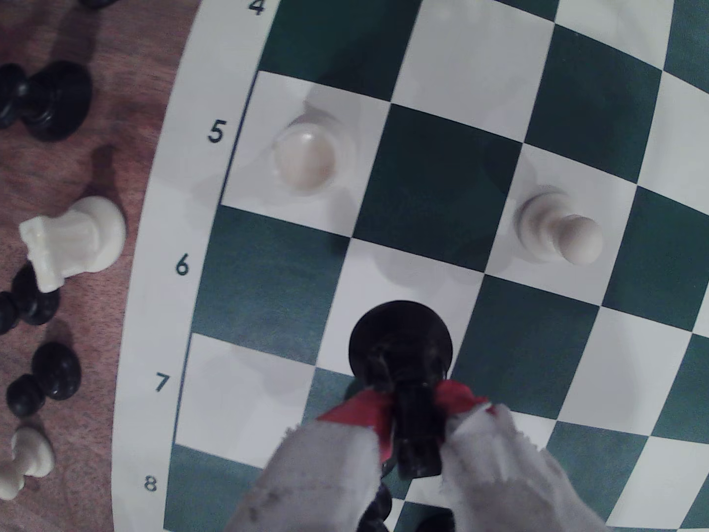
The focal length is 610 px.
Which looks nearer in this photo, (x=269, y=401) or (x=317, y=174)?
(x=317, y=174)

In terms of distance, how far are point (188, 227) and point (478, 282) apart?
0.079m

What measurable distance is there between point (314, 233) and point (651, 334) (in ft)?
0.339

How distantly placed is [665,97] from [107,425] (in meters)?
0.197

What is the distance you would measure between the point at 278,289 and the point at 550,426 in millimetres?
89

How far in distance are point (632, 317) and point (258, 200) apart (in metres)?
0.111

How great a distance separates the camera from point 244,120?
0.153m

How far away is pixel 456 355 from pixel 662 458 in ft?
0.281

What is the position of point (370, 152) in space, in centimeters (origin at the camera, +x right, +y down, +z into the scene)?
(0.4, -2.9, 15.4)

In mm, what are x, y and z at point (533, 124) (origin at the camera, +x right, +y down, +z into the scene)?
(47, -38, 152)

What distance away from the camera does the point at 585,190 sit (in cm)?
15.5

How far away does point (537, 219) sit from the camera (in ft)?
0.492

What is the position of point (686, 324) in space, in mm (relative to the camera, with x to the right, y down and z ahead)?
(102, 18, 162)

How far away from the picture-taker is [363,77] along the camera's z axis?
150mm

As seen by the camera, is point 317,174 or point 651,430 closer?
point 317,174

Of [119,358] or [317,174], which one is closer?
[317,174]

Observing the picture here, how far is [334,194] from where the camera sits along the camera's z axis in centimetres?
15.6

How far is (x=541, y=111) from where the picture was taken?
0.496 feet

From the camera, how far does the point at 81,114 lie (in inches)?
5.88

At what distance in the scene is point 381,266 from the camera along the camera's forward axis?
0.524 feet

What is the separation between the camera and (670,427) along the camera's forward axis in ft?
0.553
